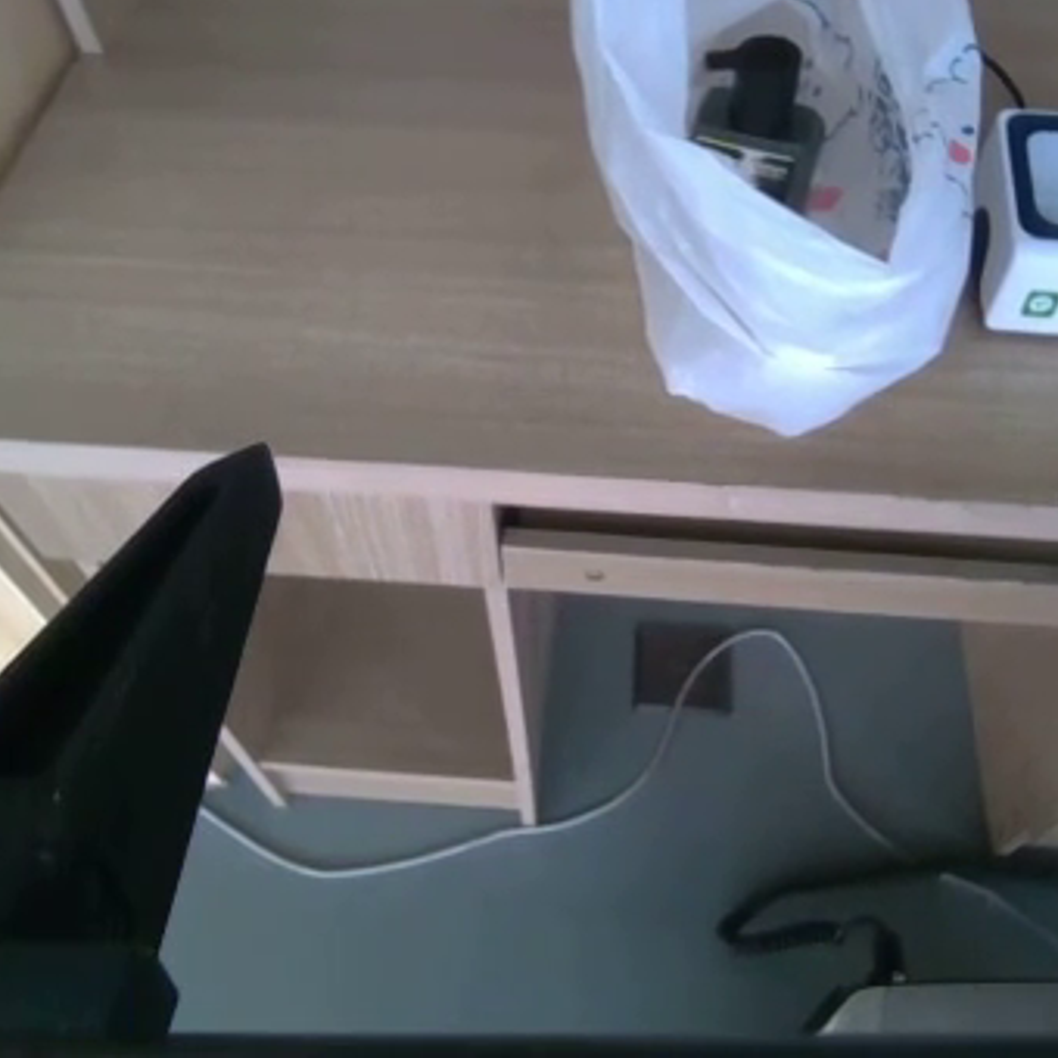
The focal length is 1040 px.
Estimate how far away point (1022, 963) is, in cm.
97.7
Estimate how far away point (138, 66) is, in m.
0.655
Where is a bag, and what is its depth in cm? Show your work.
Position in the image: (801, 306)
Edges: (608, 186), (972, 186)
Apparent span = 972 - 608 = 364 px
Real span ≈ 14.9 cm
Distance from the camera = focal length * real span / apparent span = 1040 * 14.9 / 364 = 42.6 cm
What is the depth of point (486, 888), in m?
1.013
